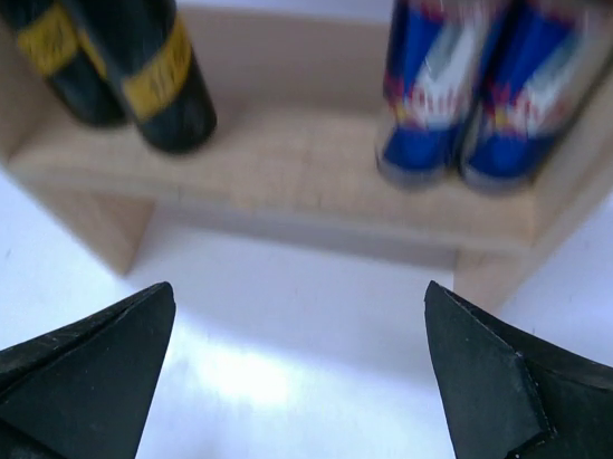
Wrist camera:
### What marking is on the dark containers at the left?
A yellow band

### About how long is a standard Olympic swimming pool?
A standard Olympic swimming pool is 50 metres long.

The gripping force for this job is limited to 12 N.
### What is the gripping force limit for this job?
12 N

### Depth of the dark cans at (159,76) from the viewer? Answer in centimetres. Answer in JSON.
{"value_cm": 25.0}

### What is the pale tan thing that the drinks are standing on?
It is a wooden shelf.

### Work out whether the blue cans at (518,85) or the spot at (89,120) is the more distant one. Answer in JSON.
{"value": "spot at (89,120)"}

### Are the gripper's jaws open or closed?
The gripper's jaws are open.

